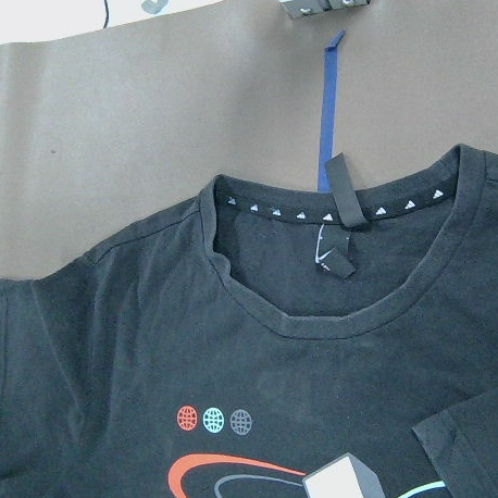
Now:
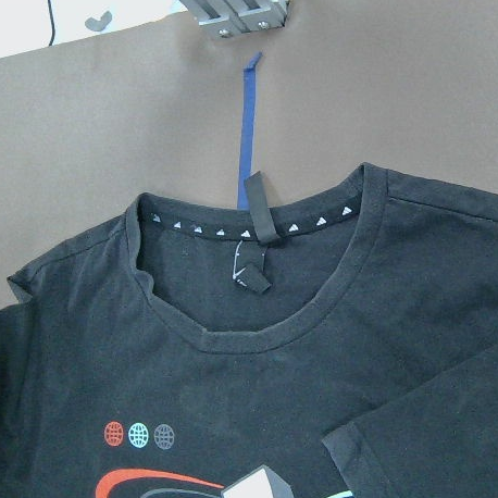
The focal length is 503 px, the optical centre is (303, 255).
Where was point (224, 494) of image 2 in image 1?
[306, 481]
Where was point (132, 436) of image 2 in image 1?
[206, 421]
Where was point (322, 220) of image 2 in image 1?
[411, 203]
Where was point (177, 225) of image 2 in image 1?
[254, 208]
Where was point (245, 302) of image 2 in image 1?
[327, 287]
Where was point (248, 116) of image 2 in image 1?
[329, 97]
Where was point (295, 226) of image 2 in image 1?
[382, 210]
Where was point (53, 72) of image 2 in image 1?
[120, 52]
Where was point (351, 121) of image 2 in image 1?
[442, 101]
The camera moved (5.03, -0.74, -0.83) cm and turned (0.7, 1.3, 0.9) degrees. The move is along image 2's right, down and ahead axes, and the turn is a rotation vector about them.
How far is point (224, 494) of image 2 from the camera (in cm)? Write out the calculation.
Match in image 1: (306, 481)
Lens distortion: small
Corrected for the turn = (306, 481) rotated by (-0.7, -1.3, -0.9) degrees = (298, 488)
Shift in x = 298 - 224 = 74 px
Pixels from centre = 298 - 303 = -5 px
Depth = (focal length * move right - pixels from centre * move ahead) / shift = (503 * 5.03 - (-5) * (-0.83)) / 74 = (2530.09 - 4.15) / 74 = 2525.94 / 74 = 34.1 cm
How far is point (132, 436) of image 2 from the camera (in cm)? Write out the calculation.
Match in image 1: (206, 421)
Lens distortion: small
Corrected for the turn = (206, 421) rotated by (-0.7, -1.3, -0.9) degrees = (196, 430)
Shift in x = 196 - 132 = 64 px
Pixels from centre = 196 - 303 = -107 px
Depth = (focal length * move right - pixels from centre * move ahead) / shift = (503 * 5.03 - (-107) * (-0.83)) / 64 = (2530.09 - 88.81) / 64 = 2441.28 / 64 = 38.1 cm
